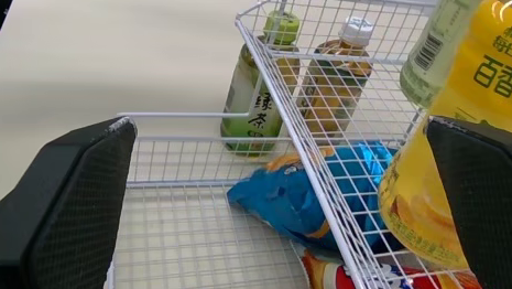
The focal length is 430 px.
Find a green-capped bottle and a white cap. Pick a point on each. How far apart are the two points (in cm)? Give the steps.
Green-capped bottle: pixel (262, 124), depth ~ 40.6 cm
White cap: pixel (357, 30), depth ~ 39.5 cm
Difference in the image plane ~ 12.2 cm
Depth difference = 40.6 - 39.5 = 1.1 cm
Total distance = sqrt(difference in the image plane**2 + depth difference**2) = sqrt(12.2**2 + 1.1**2) = 12.2 cm
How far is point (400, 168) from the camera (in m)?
0.20
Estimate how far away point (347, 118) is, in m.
0.44
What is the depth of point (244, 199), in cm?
35.7
